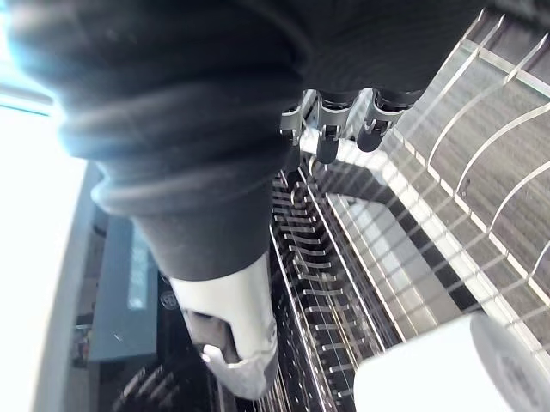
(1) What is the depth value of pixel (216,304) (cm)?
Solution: 7.0 centimetres, roughly.
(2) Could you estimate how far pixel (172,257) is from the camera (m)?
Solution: About 0.064 metres from the camera.
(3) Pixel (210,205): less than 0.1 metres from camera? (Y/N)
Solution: Y
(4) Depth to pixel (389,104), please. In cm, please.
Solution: Around 12.5 centimetres.
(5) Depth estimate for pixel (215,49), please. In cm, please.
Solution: It's about 4.3 centimetres away.
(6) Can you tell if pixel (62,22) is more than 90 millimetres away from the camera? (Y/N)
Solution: N
